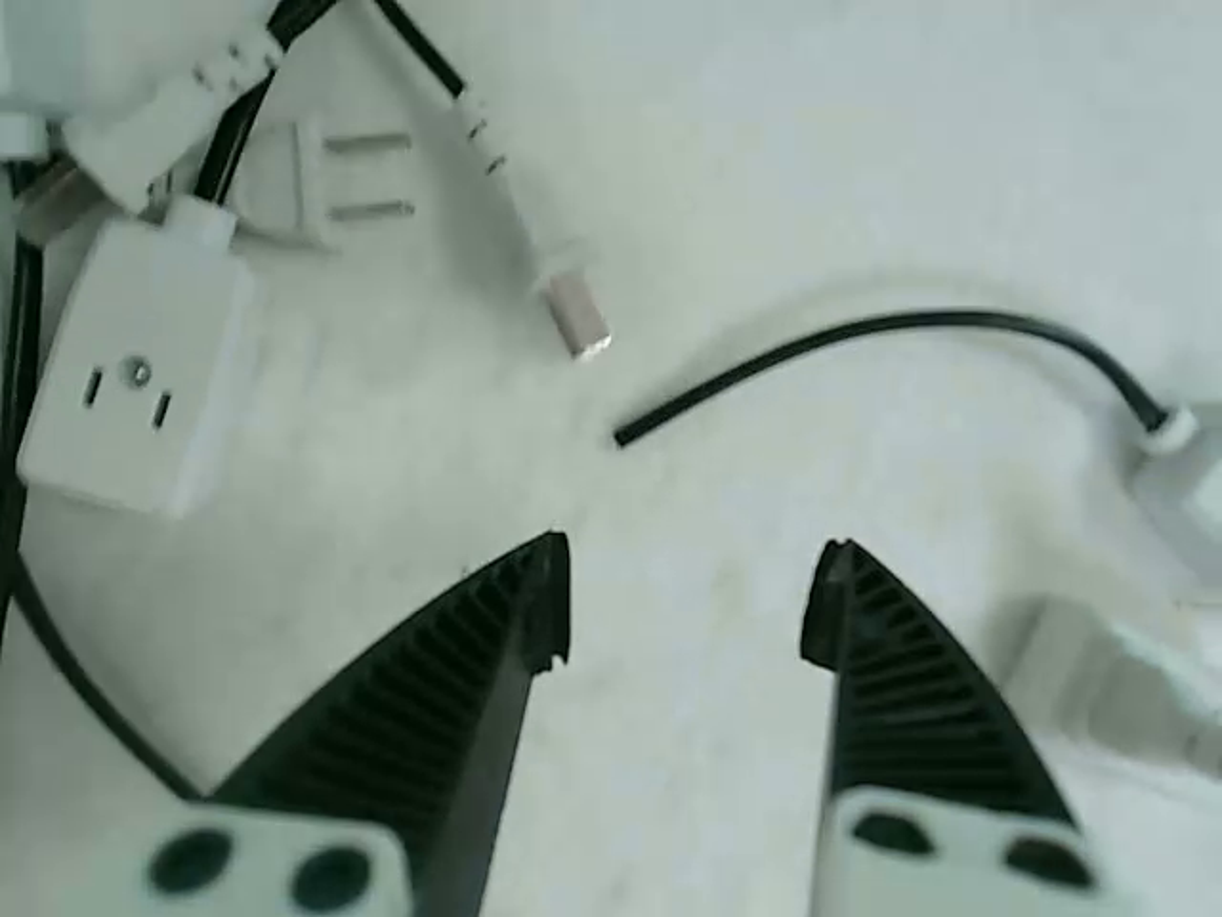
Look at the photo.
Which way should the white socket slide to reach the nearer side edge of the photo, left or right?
Left.
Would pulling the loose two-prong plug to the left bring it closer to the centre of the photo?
No.
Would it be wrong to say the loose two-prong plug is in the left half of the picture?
No.
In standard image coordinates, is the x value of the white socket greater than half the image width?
No.
